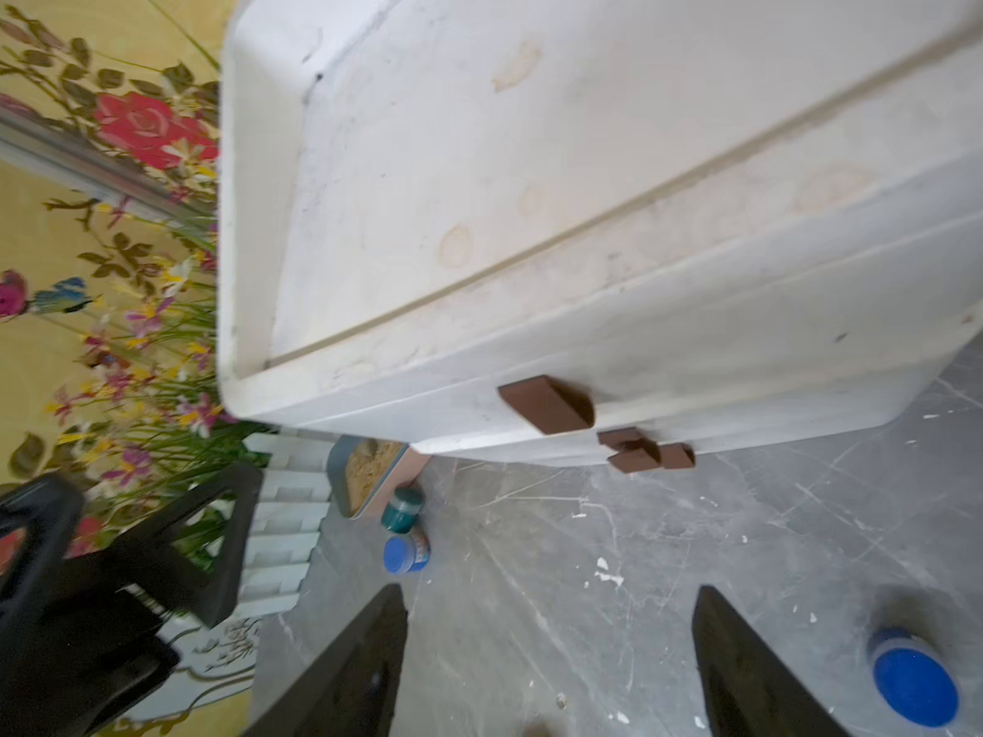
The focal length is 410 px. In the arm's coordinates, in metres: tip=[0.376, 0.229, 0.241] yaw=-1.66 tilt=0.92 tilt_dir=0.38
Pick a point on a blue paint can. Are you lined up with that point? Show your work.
Blue paint can: at (408, 548)
Going straight down, the gripper lands at: (715, 552)
Gap right in the image ≈ -0.276 m
Gap up in the image ≈ -0.007 m
Image right, in the arm's axes = (cos(yaw), sin(yaw)) = (cos(-1.66), sin(-1.66)) = (-0.089, -0.996)
Image up, in the arm's axes = (-sin(yaw), cos(yaw)) = (0.996, -0.089)
Move = gap right × image right + gap up × image up = -0.276 × (-0.089, -0.996) + (-0.007) × (0.996, -0.089) = (0.018, 0.276) m
New position = tip + move = (0.376, 0.229) + (0.018, 0.276) = (0.394, 0.505) m
Length of the move = √(0.018² + 0.276²) = 0.277 m
Lined up (within 0.02 m)? 0.277 ≥ 0.02, so no
